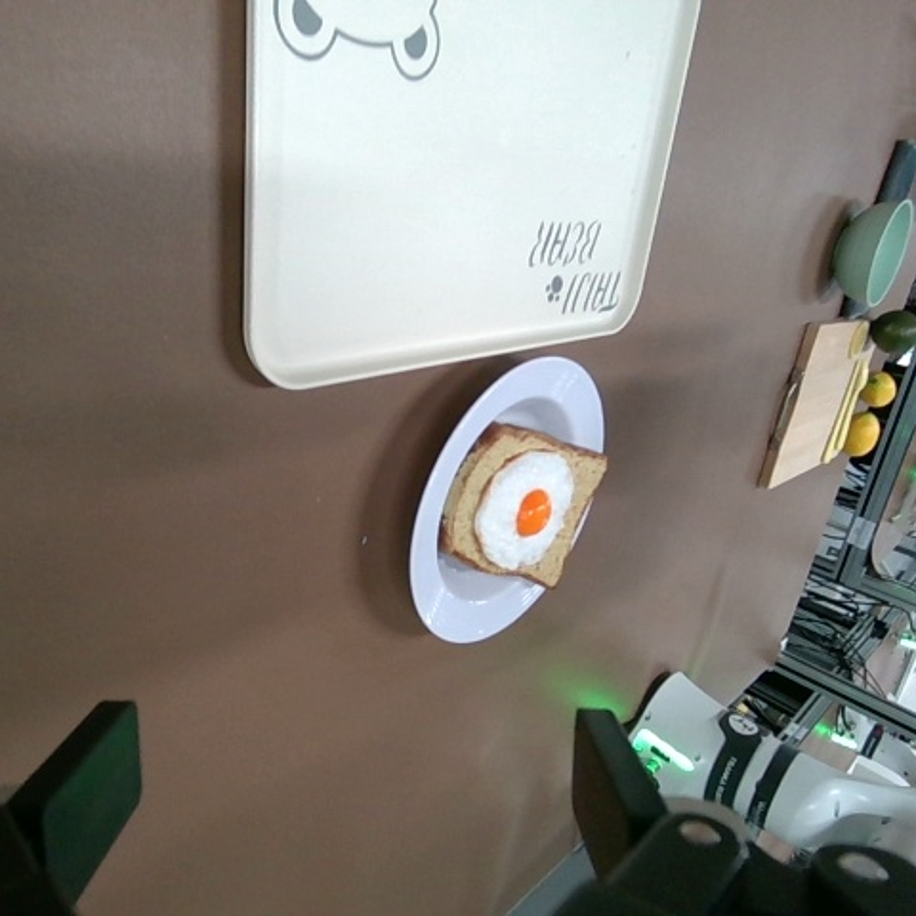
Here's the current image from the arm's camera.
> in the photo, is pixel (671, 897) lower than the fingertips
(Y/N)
Y
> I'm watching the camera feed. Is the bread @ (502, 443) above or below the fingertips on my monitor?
above
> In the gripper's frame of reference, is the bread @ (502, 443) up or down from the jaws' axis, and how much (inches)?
up: 1.9 inches
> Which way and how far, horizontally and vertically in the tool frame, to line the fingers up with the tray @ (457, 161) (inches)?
right: 1.6 inches, then up: 8.4 inches
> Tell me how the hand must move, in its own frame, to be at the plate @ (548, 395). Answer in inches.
right: 4.4 inches, then up: 3.2 inches, then forward: 14.6 inches
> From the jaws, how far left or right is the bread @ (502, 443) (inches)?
right: 3.0 inches
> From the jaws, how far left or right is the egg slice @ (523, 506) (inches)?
right: 3.7 inches
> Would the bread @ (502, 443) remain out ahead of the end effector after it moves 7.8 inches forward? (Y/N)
Y
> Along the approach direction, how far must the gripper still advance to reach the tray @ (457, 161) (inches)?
~11.0 inches
